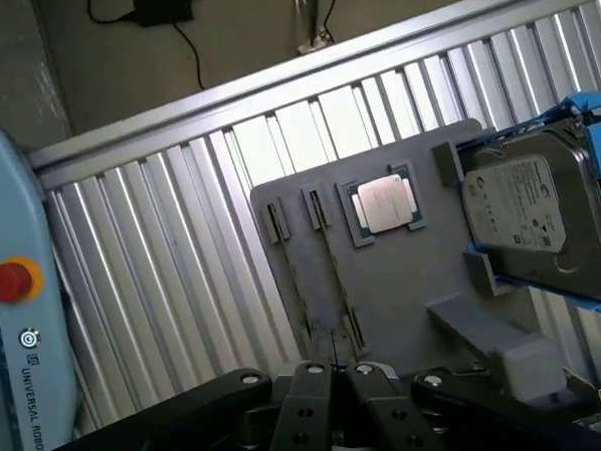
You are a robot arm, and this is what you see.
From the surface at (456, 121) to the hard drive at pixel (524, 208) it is 4.9 in.
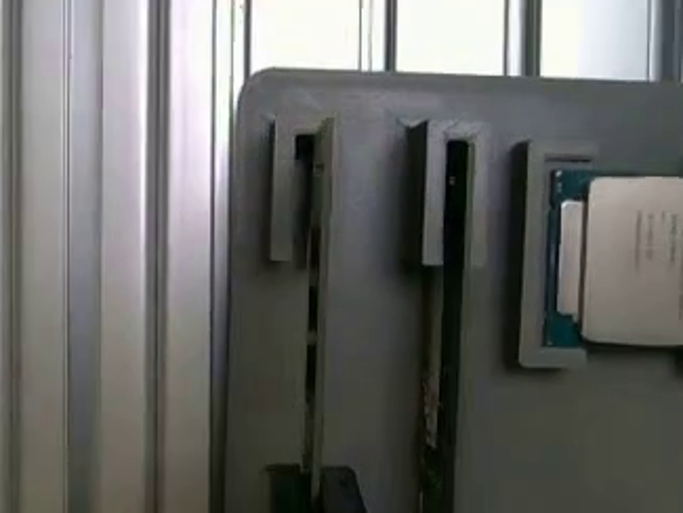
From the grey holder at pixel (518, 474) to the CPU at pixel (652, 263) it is 2.5 in.
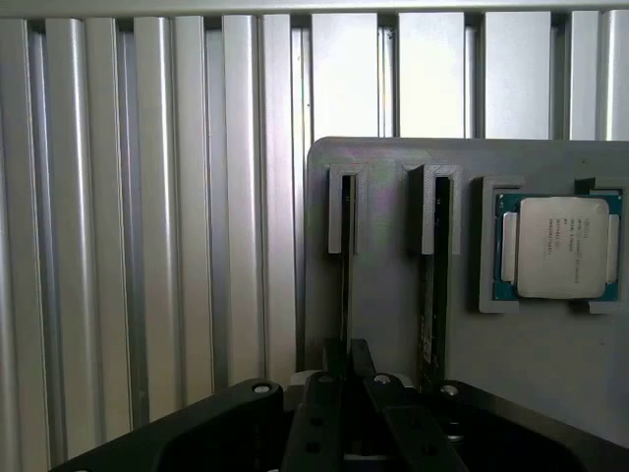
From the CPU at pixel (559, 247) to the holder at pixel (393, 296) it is 2.8 in.
